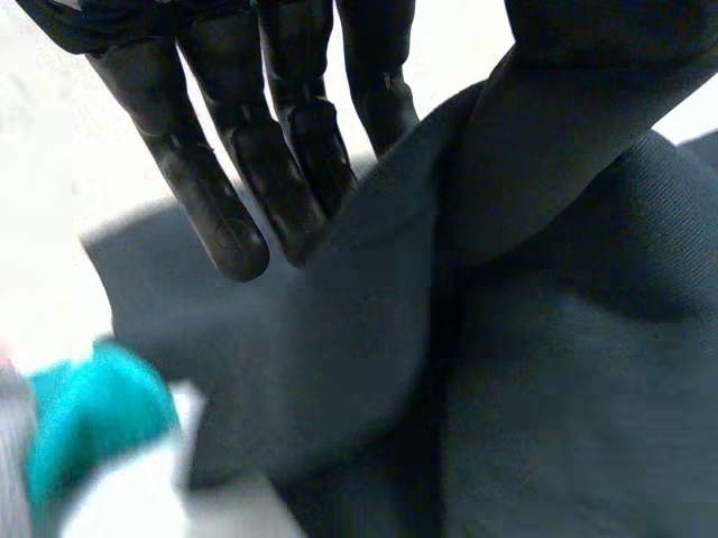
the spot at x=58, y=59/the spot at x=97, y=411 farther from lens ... The spot at x=58, y=59
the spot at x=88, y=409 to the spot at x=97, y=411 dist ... 0.4 cm
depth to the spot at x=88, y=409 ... 20.5 cm
